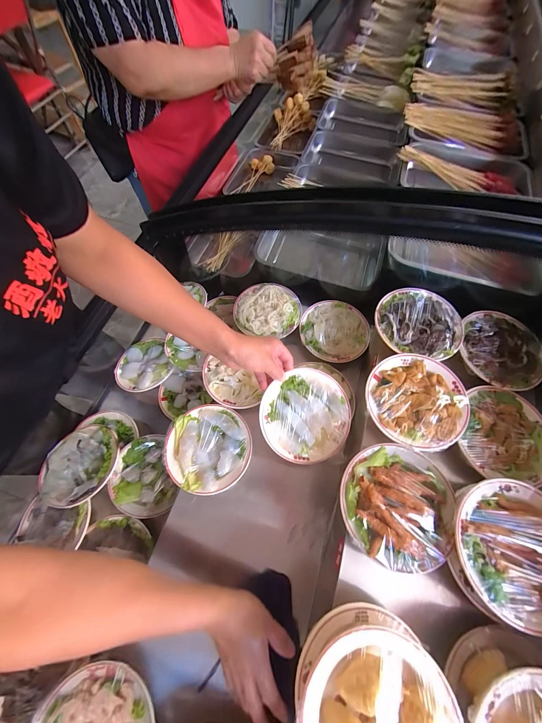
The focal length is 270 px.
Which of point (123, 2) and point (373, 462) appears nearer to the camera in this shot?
point (373, 462)

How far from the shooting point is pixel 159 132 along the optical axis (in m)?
0.804

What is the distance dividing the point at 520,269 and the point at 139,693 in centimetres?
90.5

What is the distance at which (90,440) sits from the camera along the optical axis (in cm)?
54.7

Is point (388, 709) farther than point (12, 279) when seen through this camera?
Yes

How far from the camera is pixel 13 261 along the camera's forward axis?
192mm

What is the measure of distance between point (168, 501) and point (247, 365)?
347mm

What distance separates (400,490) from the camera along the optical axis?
0.354 metres

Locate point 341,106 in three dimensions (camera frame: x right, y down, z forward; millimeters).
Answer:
(268, -971, 1015)

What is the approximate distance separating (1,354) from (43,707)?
476mm

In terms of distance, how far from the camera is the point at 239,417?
50.3 centimetres

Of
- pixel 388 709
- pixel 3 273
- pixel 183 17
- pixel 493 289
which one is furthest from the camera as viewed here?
pixel 183 17

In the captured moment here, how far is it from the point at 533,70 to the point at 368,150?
0.430m

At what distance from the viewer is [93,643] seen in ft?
0.893

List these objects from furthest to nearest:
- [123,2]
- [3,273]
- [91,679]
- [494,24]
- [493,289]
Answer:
[494,24] > [123,2] > [493,289] > [91,679] > [3,273]

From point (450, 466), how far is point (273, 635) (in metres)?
0.340

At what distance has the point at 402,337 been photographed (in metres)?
0.455

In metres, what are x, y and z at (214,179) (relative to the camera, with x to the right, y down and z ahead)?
(-0.247, -0.799, 1.173)

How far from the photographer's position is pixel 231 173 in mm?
1135

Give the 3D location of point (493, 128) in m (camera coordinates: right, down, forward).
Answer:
(0.576, -0.605, 0.691)

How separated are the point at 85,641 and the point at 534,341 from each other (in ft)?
2.441

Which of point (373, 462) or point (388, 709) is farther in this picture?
point (373, 462)

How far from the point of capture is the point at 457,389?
41.9 centimetres
